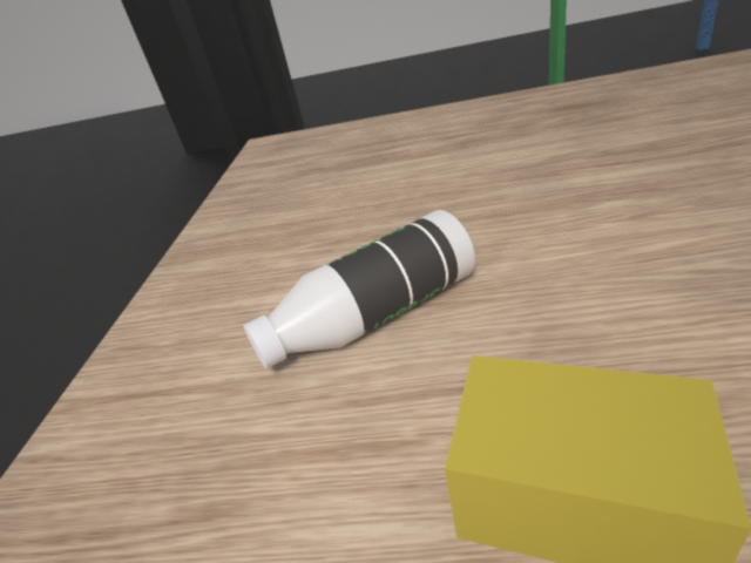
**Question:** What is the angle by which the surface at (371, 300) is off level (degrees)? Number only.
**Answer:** 72

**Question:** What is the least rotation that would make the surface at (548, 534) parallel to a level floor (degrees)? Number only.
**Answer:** 90

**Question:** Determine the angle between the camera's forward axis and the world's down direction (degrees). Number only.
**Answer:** 56

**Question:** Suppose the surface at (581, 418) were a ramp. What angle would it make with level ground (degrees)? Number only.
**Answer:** 0

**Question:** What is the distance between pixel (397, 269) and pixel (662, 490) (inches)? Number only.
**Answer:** 7

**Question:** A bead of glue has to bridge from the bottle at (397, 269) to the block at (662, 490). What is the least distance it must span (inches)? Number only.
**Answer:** 3

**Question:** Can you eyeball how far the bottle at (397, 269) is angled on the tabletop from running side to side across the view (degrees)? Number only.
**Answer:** 33

